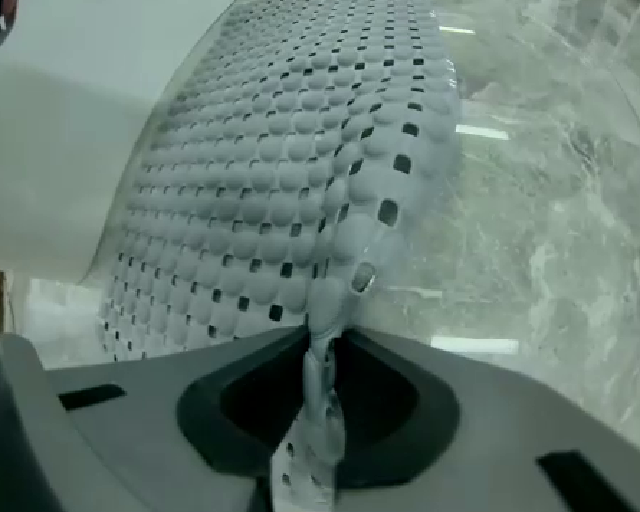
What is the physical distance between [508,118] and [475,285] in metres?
0.145

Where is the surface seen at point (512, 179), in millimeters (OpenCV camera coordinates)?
(143, -51, 121)

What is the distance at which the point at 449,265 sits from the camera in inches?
5.15

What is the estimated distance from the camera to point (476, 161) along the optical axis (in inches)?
5.07

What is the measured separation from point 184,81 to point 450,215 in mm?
418

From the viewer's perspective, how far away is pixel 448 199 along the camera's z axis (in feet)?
0.419

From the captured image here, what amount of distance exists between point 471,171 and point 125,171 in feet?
1.375

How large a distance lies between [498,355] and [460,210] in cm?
10.4

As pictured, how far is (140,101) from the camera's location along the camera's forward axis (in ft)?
0.779

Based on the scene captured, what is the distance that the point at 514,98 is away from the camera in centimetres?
12.2

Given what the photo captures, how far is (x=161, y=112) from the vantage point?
0.248m

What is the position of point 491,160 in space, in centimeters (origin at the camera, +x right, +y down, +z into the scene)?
(12.9, -6.7, 12.6)

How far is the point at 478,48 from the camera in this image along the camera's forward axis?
136 millimetres

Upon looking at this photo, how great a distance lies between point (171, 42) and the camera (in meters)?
0.236

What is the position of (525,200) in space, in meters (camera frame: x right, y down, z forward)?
(0.148, -0.034, 0.117)

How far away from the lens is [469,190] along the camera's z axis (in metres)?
0.127
